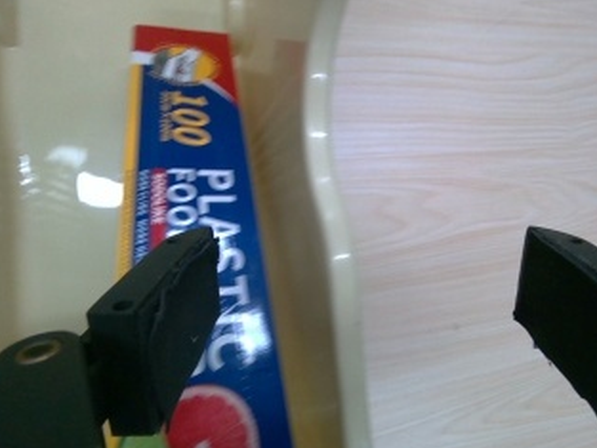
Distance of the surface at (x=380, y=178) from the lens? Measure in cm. 31.1 cm
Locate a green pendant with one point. No green pendant in view, so I can't say.
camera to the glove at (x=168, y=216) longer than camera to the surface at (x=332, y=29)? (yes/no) This photo doesn't show any glove.
